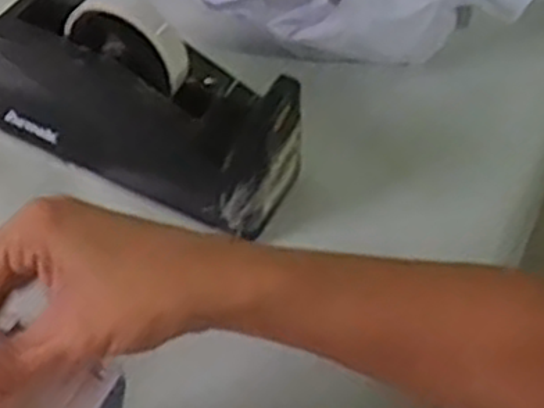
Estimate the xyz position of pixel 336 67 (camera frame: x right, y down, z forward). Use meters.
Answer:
(0.047, -0.101, 0.694)

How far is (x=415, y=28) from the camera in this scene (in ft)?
2.213

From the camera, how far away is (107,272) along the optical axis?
0.353m

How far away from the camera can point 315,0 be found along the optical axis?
641 mm

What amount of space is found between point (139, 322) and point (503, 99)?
1.467 feet

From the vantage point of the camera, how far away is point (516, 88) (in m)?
0.725

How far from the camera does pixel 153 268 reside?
35.4 cm

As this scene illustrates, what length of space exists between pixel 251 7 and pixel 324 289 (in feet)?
1.066

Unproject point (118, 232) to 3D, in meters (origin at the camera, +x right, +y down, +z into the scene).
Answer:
(-0.060, 0.011, 0.362)

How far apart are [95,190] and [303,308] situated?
272 mm

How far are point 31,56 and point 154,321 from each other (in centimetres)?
27.4

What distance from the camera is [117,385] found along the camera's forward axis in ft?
1.256

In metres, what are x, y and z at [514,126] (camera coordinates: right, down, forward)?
(0.177, -0.058, 0.718)

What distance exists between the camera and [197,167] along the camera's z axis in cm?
57.3

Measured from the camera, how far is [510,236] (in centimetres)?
68.3

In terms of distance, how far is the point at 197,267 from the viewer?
1.172 ft

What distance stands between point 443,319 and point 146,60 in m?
0.258
